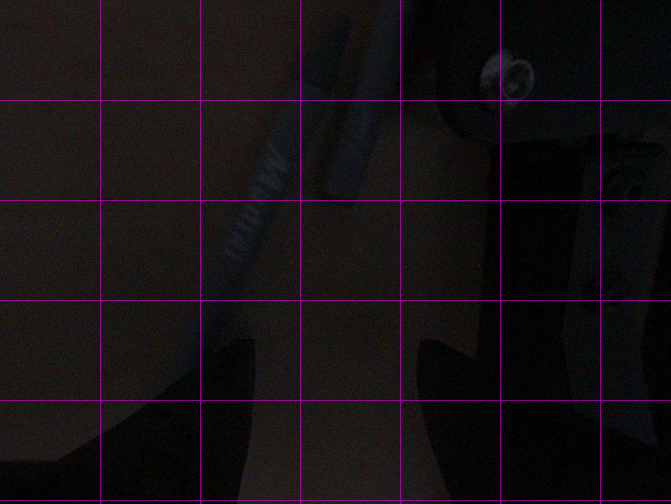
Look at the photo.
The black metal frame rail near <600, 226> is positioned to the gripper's right.
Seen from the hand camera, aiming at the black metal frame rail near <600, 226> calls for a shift up.
